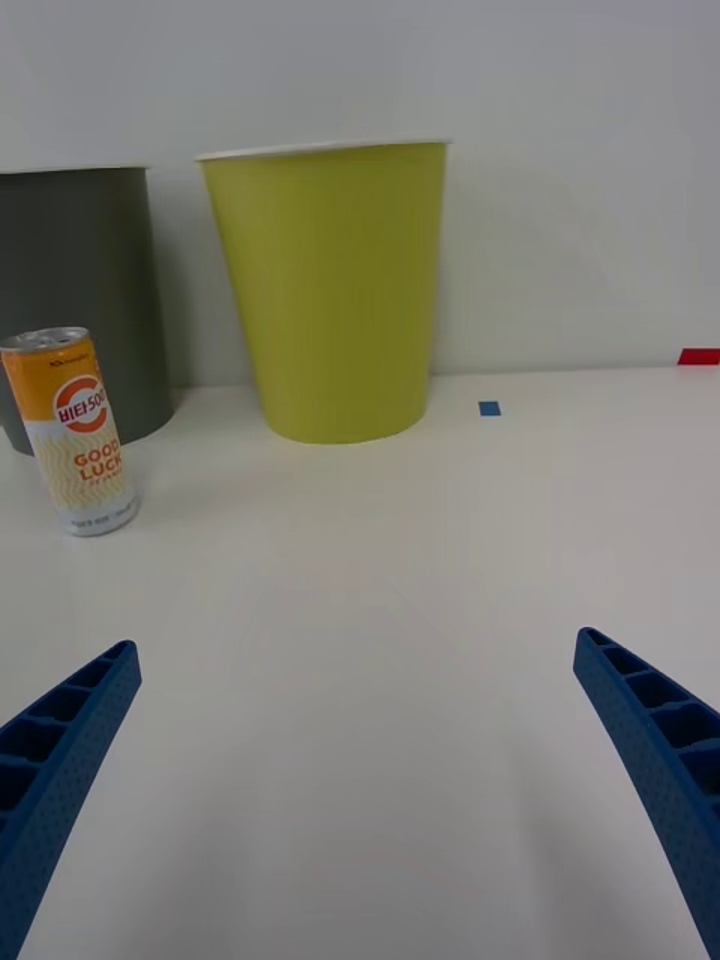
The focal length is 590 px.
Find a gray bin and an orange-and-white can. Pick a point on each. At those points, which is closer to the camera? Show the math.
Gray bin: at (59, 248), depth ≈ 45.5 cm
Orange-and-white can: at (59, 387), depth ≈ 35.8 cm
Compare the depths: 35.8 < 45.5
Closer to the camera: orange-and-white can
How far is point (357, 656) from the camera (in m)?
0.296
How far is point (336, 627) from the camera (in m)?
0.314
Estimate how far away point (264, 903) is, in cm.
19.7
